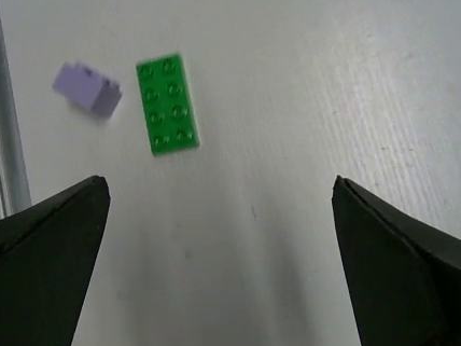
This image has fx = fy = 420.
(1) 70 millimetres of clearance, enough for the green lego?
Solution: Yep.
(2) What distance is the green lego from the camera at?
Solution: 287 millimetres.
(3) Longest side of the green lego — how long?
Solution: 64 millimetres.
